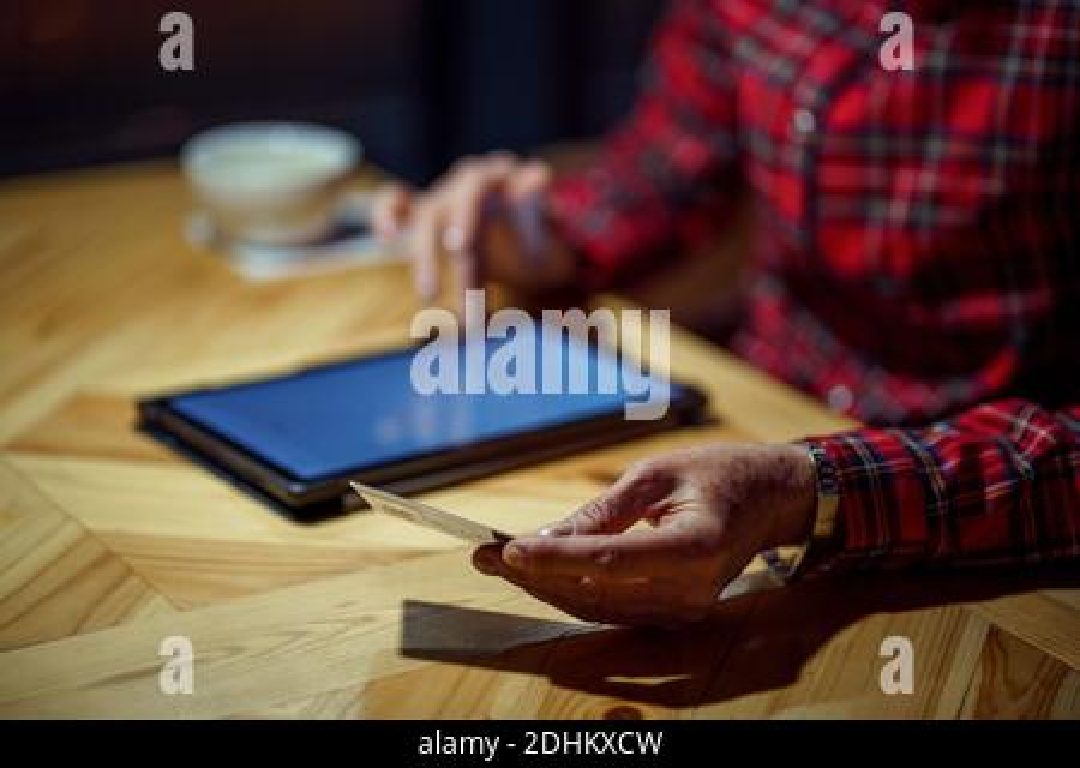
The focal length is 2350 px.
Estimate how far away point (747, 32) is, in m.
1.267
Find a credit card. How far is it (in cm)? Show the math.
Location: (430, 517)
Edges: (349, 483), (507, 541)
Apparent size = sqrt((507 - 349)**2 + (541 - 483)**2) = 168 px
Real size ~ 6.4 cm
Distance from the camera = focal length * real size / apparent size = 2350 * 6.4 / 168 = 89.5 cm
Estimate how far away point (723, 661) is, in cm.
89.4
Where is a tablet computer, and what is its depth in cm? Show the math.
Location: (394, 428)
Edges: (150, 433), (702, 404)
Apparent size = sqrt((702 - 150)**2 + (433 - 404)**2) = 553 px
Real size ~ 24.6 cm
Distance from the camera = focal length * real size / apparent size = 2350 * 24.6 / 553 = 104.5 cm
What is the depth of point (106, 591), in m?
0.935
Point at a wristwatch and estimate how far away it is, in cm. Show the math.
Location: (822, 519)
Edges: (788, 579), (831, 459)
Apparent size = sqrt((831 - 788)**2 + (579 - 459)**2) = 127 px
Real size ~ 5.2 cm
Distance from the camera = focal length * real size / apparent size = 2350 * 5.2 / 127 = 96.2 cm
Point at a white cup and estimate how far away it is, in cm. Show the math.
Location: (270, 178)
Edges: (188, 178), (346, 178)
Apparent size = 346 - 188 = 158 px
Real size ~ 9.1 cm
Distance from the camera = focal length * real size / apparent size = 2350 * 9.1 / 158 = 135.3 cm
